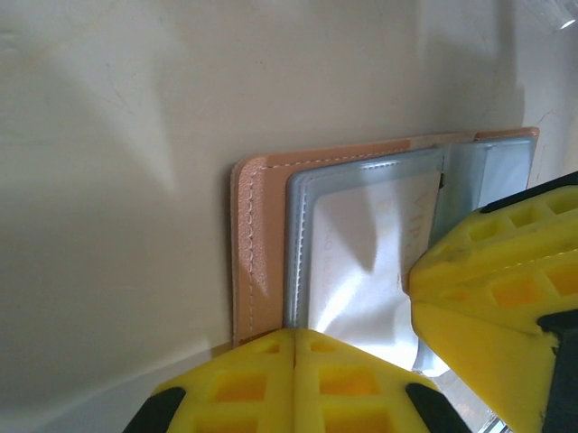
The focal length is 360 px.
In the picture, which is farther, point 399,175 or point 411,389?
point 399,175

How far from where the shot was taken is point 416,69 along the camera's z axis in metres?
0.10

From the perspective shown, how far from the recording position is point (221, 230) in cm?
7.7

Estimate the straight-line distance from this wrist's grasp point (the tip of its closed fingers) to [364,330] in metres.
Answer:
0.03

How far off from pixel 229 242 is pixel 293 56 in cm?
4.3

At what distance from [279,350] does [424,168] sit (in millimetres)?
66

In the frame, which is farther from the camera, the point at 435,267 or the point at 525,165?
the point at 525,165

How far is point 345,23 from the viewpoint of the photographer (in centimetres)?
8.4

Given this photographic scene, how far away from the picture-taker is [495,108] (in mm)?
141

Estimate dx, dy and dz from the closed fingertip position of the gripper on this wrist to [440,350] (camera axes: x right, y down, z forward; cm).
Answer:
(4.0, 0.2, 0.4)

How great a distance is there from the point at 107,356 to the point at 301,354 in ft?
0.13

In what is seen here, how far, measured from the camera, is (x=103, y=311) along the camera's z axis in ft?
0.22

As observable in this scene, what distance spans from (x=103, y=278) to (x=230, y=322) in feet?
0.10

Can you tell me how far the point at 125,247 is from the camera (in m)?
0.07

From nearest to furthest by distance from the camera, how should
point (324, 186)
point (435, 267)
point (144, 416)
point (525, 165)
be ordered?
1. point (144, 416)
2. point (324, 186)
3. point (435, 267)
4. point (525, 165)

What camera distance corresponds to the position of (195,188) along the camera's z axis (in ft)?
0.23

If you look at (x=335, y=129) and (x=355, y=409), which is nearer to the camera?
(x=355, y=409)

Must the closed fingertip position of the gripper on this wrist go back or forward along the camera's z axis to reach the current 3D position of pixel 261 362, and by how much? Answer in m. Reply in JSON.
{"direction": "back", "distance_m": 0.021}

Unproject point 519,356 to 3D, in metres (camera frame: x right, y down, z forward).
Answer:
(0.050, 0.030, 0.076)

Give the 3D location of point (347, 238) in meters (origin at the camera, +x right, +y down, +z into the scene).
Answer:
(0.015, 0.006, 0.092)

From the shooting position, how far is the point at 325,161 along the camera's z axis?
0.08 m

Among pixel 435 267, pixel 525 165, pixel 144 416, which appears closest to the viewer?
pixel 144 416

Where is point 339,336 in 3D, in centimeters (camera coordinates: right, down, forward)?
(1.4, 3.4, 10.1)

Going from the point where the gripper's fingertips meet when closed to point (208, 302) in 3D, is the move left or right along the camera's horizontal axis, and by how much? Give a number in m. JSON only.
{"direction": "left", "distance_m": 0.020}

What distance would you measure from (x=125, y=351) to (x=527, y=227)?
0.345ft

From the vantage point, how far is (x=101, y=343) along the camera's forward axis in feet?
0.22
